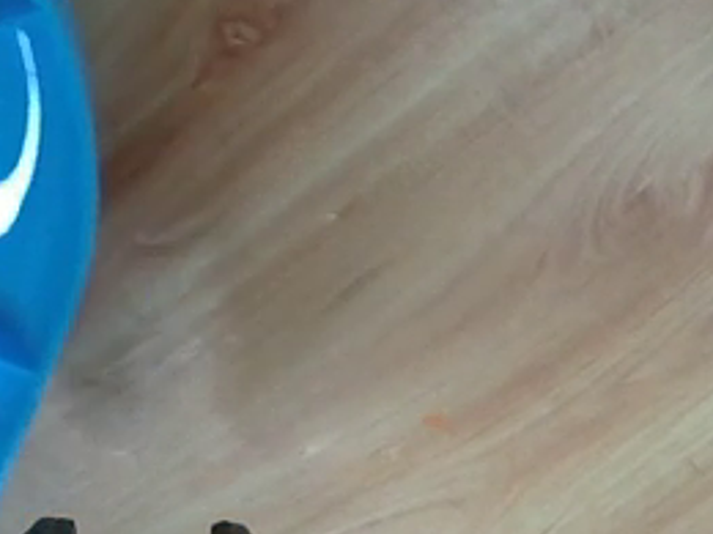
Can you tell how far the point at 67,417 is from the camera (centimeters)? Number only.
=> 15.5
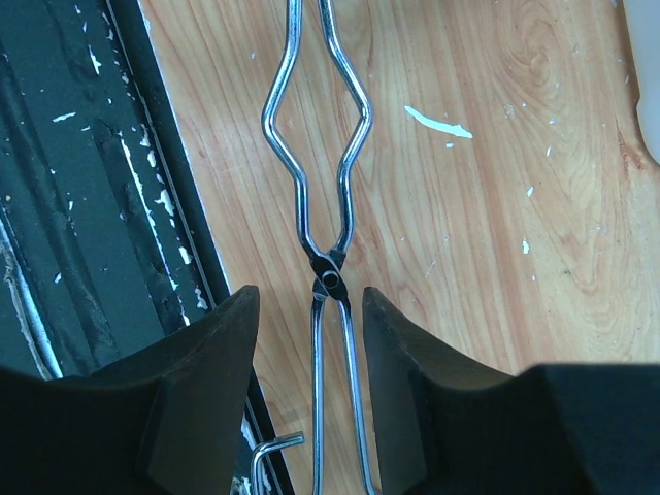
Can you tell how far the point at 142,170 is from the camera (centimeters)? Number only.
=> 16.4
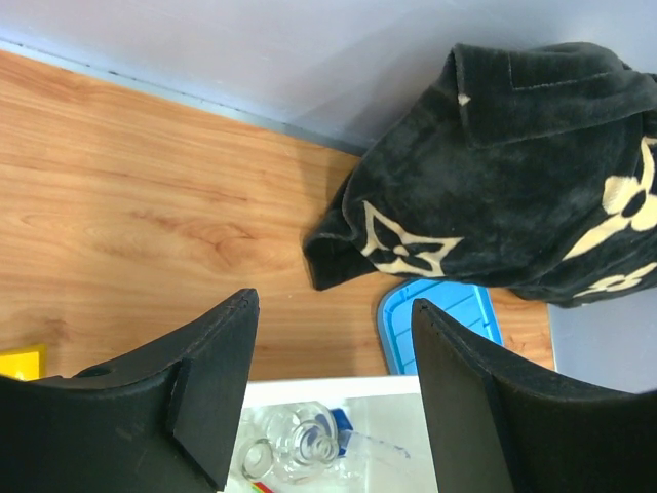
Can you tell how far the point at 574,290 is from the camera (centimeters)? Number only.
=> 55.4
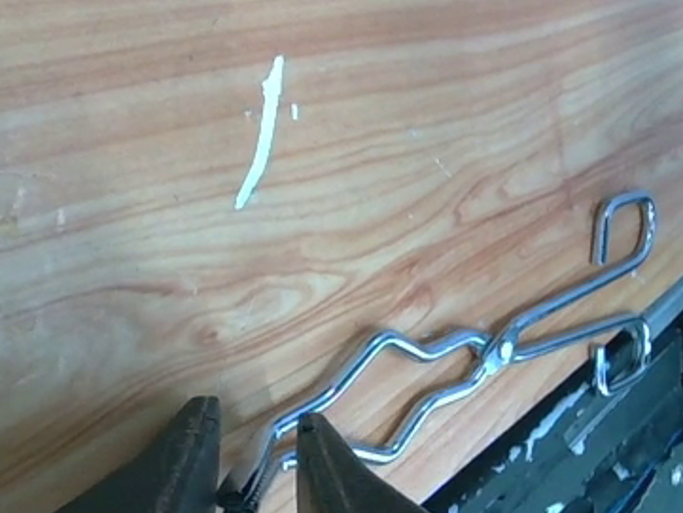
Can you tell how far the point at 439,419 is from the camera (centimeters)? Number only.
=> 21.2
